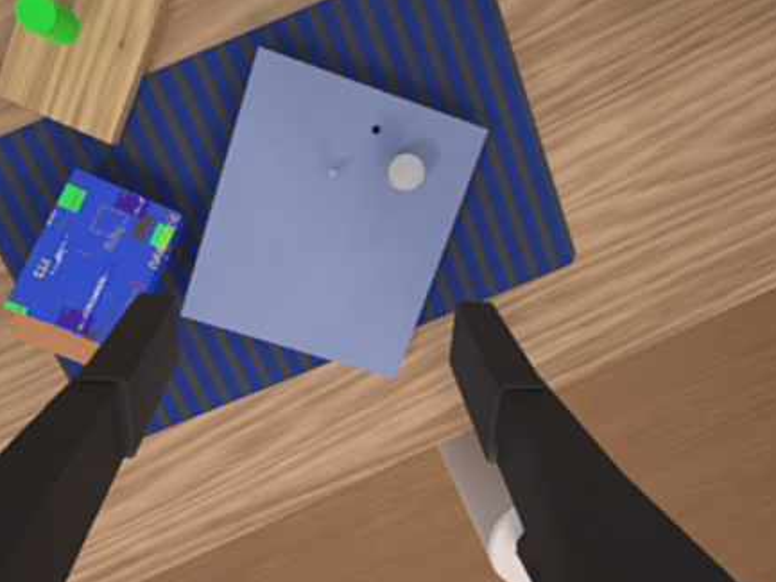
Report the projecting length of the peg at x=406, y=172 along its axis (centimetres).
3
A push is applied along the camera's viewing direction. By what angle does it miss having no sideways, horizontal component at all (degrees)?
16
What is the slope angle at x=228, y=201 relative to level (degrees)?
0
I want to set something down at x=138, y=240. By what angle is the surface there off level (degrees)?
20
